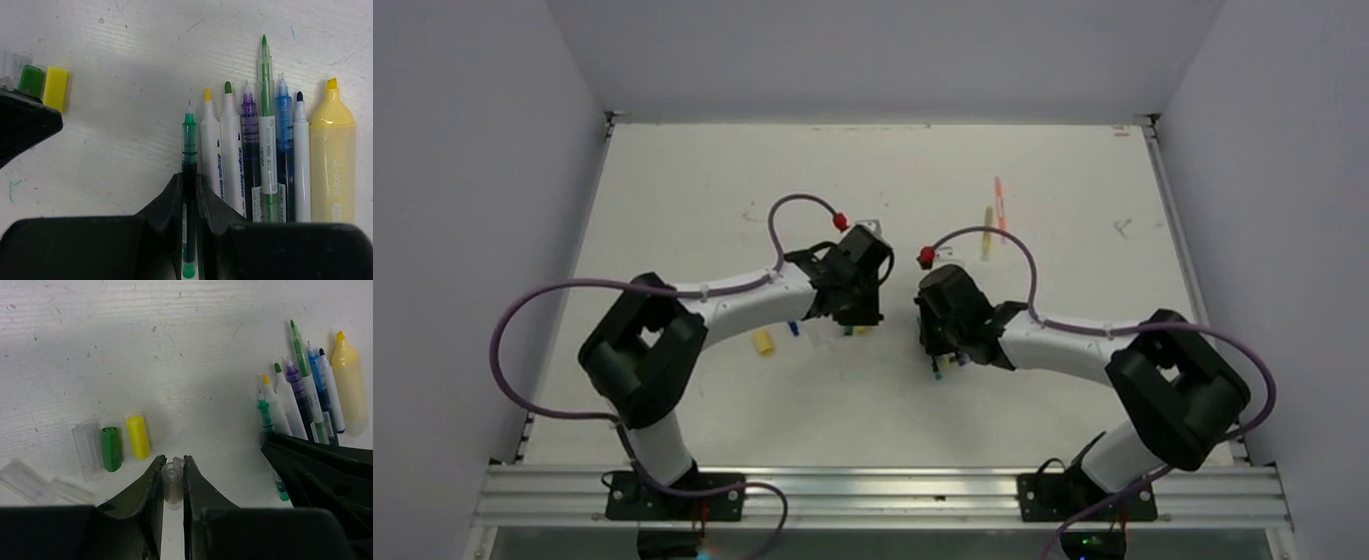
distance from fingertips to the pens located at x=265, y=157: 4.9 centimeters
